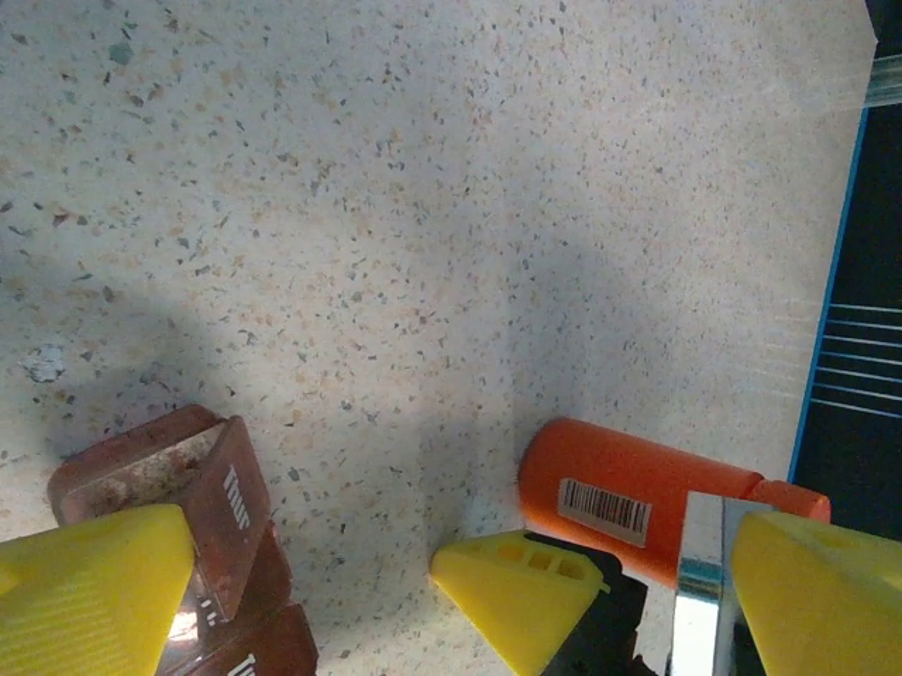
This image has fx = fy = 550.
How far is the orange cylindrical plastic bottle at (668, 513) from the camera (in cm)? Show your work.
True span ≈ 5.0 cm
Edge pixels: (650, 576), (687, 452)
Apparent span = √((687 − 650)² + (576 − 452)²) = 129 px
Distance from the camera = focal length × true span ÷ apparent span = 550 × 5.0 ÷ 129 = 21.3 cm
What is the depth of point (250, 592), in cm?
13.6
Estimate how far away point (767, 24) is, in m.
0.369
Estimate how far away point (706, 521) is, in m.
0.133
